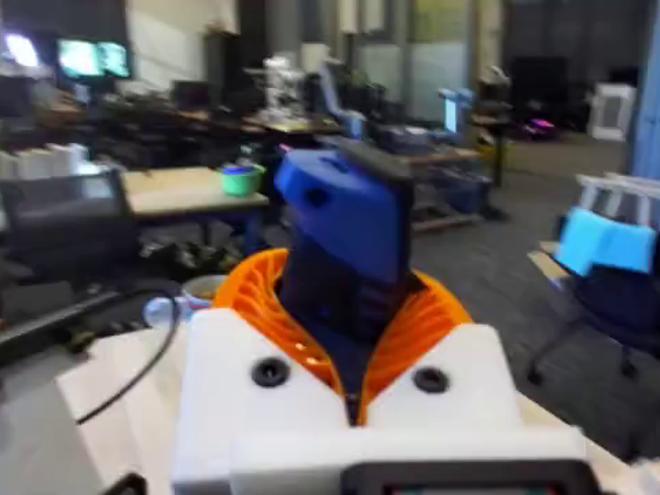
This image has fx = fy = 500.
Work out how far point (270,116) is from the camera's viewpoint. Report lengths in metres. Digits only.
4.719
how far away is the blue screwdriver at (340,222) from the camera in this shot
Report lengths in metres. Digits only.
0.162
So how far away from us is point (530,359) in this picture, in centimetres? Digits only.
263.3
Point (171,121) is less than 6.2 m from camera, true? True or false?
True.
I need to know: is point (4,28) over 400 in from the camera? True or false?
False.
